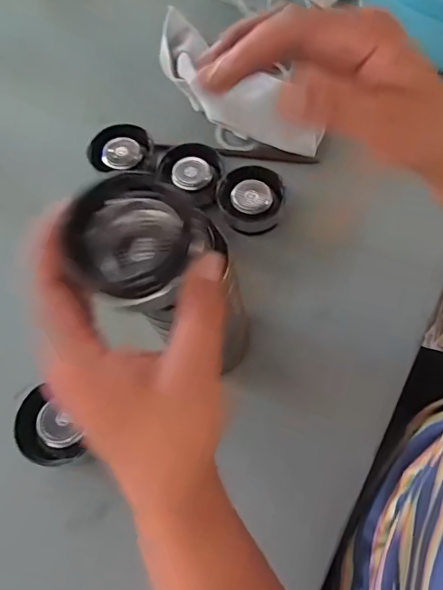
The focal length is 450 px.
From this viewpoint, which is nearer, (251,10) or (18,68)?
(251,10)

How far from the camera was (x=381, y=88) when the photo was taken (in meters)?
0.217

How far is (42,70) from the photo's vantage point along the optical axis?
67.5 cm

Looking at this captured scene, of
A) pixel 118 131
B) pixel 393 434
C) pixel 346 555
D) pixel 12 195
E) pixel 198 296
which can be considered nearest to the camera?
pixel 198 296

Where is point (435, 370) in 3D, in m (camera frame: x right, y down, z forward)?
(0.231, 0.082, 0.462)

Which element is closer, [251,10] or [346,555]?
[346,555]

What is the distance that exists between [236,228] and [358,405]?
0.206 metres

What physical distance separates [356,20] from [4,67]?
60.2 centimetres

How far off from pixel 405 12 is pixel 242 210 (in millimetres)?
299

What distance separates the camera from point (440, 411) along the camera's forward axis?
396 millimetres

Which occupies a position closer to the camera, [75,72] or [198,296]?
[198,296]

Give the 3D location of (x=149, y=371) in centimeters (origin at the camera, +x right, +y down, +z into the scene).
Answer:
(-3.2, 3.6, 22.0)

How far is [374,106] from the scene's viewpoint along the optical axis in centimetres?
21.8

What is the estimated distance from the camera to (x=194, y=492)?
0.224 m

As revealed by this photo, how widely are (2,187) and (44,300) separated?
43.0cm

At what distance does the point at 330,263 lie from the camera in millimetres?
444

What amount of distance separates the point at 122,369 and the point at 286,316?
235 mm

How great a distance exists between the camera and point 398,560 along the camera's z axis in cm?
27.9

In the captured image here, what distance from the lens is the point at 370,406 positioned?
386mm

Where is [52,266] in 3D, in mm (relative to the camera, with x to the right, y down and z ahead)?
(-74, -13, 219)

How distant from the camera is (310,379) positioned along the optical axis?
0.406 meters

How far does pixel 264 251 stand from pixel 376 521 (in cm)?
25.8

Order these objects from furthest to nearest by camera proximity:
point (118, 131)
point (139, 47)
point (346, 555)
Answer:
point (139, 47) > point (118, 131) > point (346, 555)
